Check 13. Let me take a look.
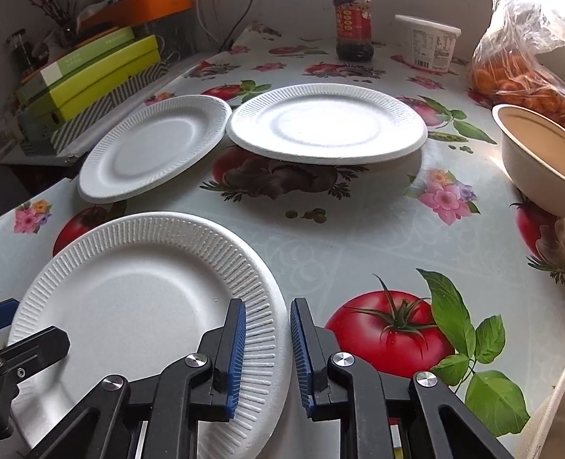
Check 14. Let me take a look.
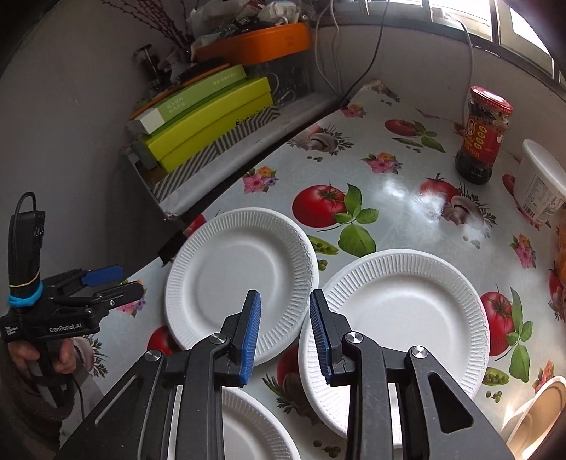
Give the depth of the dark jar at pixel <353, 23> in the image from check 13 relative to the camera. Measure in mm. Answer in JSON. {"answer_mm": 339}
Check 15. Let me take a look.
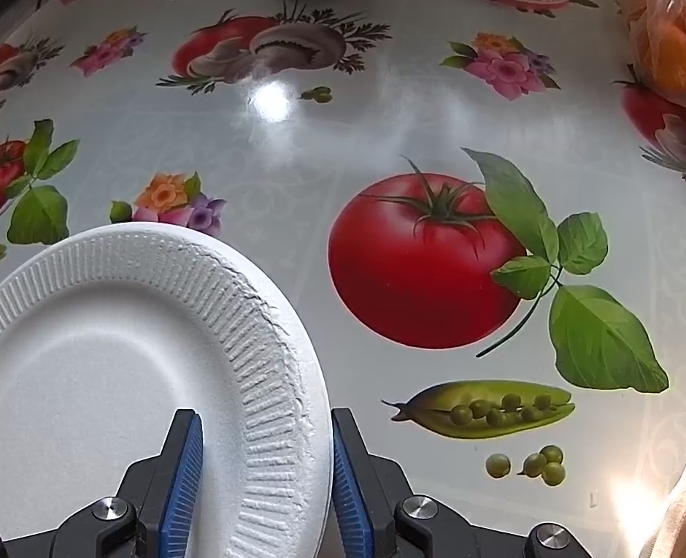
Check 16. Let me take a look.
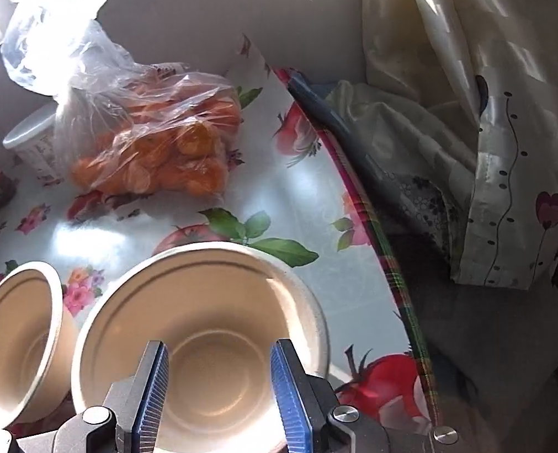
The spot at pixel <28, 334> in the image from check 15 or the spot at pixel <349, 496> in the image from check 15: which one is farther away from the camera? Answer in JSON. {"answer": "spot at pixel <28, 334> in the image from check 15"}
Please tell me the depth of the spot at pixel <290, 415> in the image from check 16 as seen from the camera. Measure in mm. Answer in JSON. {"answer_mm": 86}
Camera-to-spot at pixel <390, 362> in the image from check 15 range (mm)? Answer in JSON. {"answer_mm": 137}
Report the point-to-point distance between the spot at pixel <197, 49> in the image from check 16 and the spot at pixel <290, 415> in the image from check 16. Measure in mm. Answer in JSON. {"answer_mm": 521}
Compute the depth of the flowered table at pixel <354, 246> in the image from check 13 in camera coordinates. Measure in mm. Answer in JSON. {"answer_mm": 154}
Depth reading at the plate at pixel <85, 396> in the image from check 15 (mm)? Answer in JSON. {"answer_mm": 132}
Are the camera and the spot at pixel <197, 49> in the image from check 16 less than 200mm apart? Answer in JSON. {"answer": false}
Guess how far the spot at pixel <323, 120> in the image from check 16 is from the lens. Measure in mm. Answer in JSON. {"answer_mm": 345}
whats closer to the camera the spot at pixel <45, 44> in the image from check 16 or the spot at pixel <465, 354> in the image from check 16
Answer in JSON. {"answer": "spot at pixel <45, 44> in the image from check 16"}
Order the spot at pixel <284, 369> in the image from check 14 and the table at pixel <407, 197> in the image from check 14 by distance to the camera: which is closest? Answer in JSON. {"answer": "spot at pixel <284, 369> in the image from check 14"}
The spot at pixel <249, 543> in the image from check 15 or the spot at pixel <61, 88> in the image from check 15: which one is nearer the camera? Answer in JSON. {"answer": "spot at pixel <249, 543> in the image from check 15"}
